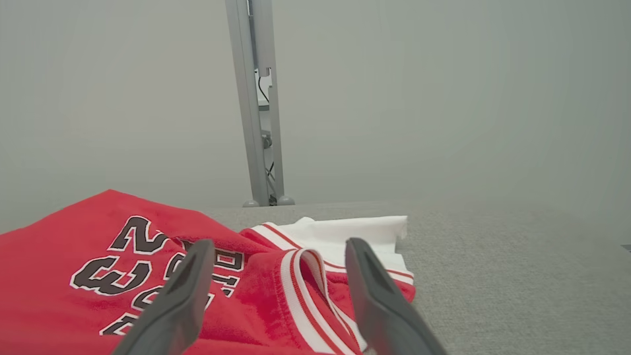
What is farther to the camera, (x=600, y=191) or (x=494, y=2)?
(x=600, y=191)

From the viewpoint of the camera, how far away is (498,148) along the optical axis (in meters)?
0.708

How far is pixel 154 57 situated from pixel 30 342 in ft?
1.741

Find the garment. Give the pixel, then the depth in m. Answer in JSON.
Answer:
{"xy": [16, 299], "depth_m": 0.221}

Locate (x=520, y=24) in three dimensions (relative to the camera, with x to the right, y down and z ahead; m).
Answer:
(0.345, -0.257, 0.624)

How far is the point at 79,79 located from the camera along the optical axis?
1.872ft

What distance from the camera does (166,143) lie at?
0.632 metres

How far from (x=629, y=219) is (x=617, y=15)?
46.0 centimetres

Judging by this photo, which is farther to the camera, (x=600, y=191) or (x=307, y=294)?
(x=600, y=191)

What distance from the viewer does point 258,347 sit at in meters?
0.166

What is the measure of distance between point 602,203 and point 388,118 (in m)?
0.538

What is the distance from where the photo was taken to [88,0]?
0.531 m

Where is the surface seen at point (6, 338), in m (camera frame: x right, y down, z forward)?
(-0.189, 0.097, 0.164)

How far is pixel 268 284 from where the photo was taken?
0.201 meters

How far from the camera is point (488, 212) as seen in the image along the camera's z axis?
1.276 ft

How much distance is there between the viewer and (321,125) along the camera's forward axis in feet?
2.169

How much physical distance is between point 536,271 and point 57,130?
780 millimetres

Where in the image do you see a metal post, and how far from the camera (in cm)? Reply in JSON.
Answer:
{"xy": [248, 81], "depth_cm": 61.5}

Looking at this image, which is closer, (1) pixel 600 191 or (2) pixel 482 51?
(2) pixel 482 51
